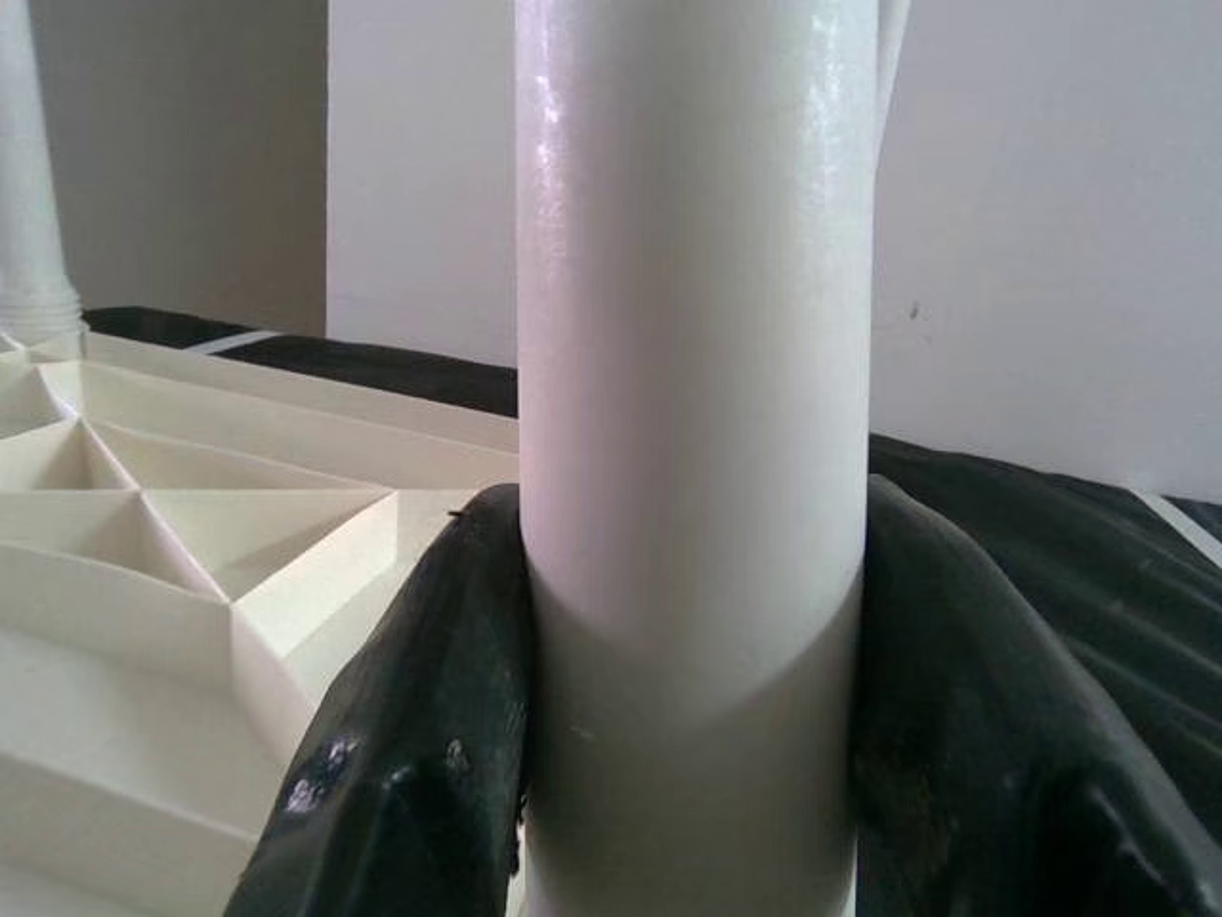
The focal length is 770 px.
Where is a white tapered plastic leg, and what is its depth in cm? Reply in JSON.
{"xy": [697, 134], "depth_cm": 6.1}
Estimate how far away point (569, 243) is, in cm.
6.6
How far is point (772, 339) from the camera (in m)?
0.06
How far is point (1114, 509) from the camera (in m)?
0.51
